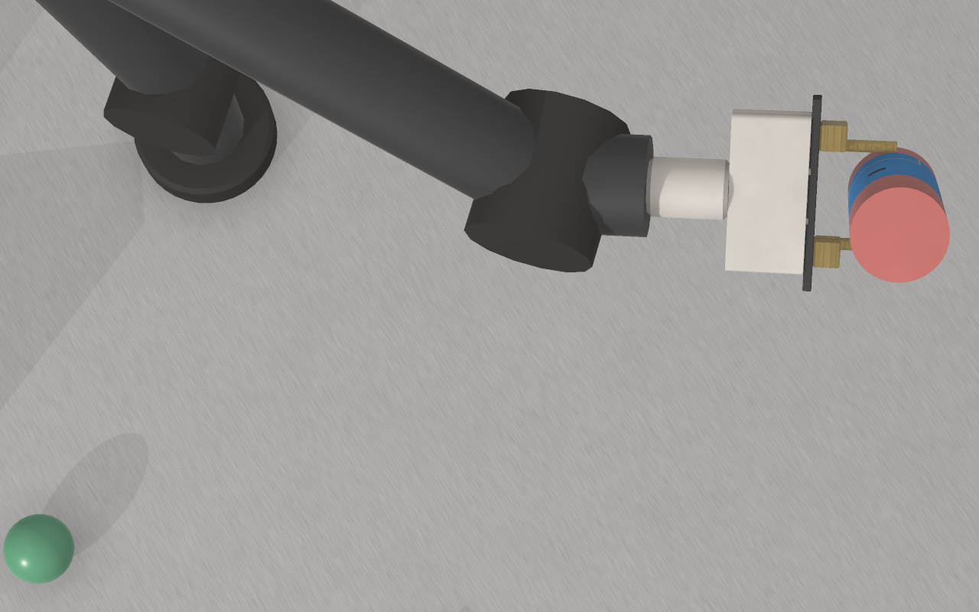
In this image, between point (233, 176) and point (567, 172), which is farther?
point (233, 176)

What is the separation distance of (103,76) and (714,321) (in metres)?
0.576

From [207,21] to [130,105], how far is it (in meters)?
0.255

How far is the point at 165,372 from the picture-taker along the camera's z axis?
156.0cm

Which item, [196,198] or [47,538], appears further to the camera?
[196,198]

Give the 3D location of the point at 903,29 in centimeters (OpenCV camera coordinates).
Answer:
(36.7, -24.5, 163.1)

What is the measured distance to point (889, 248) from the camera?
3.705ft

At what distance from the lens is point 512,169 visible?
1.231 m

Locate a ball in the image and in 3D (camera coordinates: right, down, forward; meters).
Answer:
(38, 548), at (-0.361, 0.194, 1.471)

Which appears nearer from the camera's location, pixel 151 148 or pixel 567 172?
pixel 567 172

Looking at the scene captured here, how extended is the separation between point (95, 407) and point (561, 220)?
52.1 centimetres

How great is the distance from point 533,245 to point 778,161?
17.4 centimetres

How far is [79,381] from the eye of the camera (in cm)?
155.8

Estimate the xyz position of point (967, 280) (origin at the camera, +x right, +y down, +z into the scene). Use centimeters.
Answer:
(41.1, -2.2, 158.2)

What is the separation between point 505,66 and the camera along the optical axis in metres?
1.621

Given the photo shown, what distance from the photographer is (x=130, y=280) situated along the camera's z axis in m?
1.577

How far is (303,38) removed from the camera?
117.6 cm

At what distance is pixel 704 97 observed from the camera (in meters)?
1.616
